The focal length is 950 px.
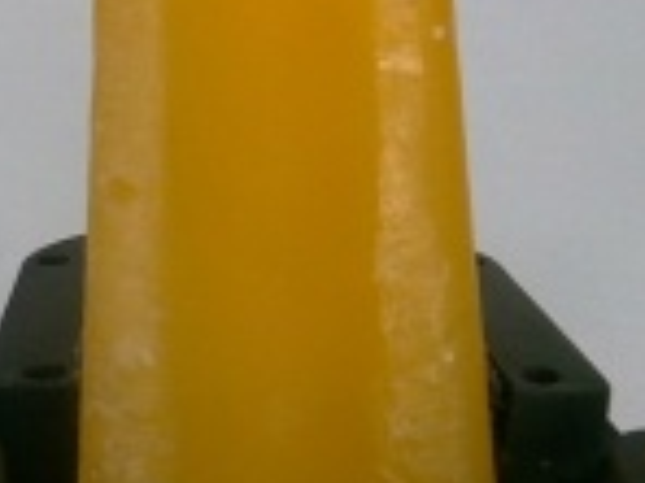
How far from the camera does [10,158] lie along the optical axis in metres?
0.243

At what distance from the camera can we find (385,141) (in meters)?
0.081

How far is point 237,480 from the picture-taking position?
0.230 feet

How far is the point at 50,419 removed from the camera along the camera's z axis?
80 millimetres

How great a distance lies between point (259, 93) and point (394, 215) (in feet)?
0.050

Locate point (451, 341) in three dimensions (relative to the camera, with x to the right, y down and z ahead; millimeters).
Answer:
(10, 8, 76)

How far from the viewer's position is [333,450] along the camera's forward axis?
7.2cm

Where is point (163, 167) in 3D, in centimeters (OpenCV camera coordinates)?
(-1.3, -0.6, 7.8)

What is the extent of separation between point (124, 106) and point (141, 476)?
0.031 metres

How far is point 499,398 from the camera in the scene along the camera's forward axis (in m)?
0.085

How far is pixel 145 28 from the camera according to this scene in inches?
3.22

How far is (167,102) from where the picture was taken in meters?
0.080

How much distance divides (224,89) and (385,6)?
0.016 m

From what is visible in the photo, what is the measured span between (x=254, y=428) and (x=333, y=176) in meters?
0.022

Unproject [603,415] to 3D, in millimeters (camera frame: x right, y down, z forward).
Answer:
(24, 15, 85)

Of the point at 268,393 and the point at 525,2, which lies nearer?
the point at 268,393

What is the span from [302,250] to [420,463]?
0.019 metres

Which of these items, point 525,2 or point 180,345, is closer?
point 180,345

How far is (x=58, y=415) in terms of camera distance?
8.0 centimetres

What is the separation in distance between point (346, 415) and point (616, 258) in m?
0.206
